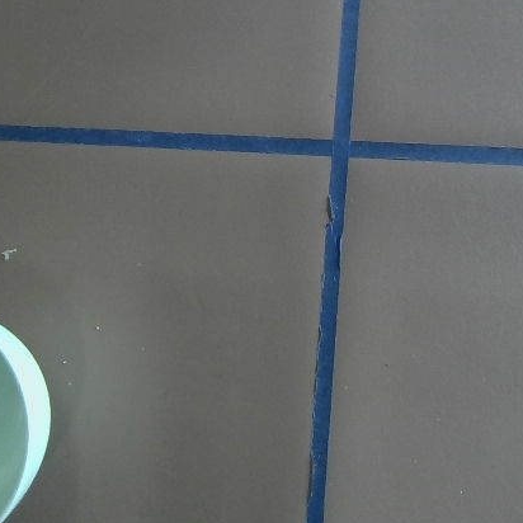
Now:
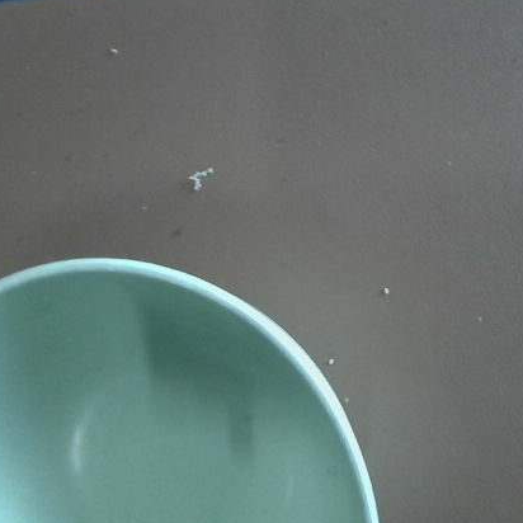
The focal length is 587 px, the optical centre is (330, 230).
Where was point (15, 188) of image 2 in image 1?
out of view
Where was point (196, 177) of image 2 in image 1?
[6, 252]
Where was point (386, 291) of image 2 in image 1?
[97, 328]
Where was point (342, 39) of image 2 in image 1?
[93, 189]
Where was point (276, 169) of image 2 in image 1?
[49, 254]
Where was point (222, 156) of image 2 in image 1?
[22, 243]
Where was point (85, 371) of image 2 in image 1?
out of view
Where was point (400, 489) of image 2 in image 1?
[90, 433]
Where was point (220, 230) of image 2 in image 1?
[15, 283]
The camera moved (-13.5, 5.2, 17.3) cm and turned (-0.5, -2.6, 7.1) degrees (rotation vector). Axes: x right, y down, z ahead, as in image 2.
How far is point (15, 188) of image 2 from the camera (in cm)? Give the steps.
Same point in image 1: out of view, so can't triangulate
Estimated depth ≈ 20.9 cm
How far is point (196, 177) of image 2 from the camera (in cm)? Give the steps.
Same point in image 1: (6, 252)
Lens distortion: small
With the camera's turn undone = (6, 252) rotated by (0.5, 2.6, -7.1) degrees = (45, 284)
Parallax in x = 45 − 196 = -151 px
Pixels from centre = 45 − 330 = -285 px
Depth = (focal length × move right − pixels from centre × move ahead) / parallax = (587 × (-13.5) − (-285) × 17.3) / (-151) = (-7924.5 − (-4930.5)) / (-151) = -2994 / (-151) = 19.8 cm
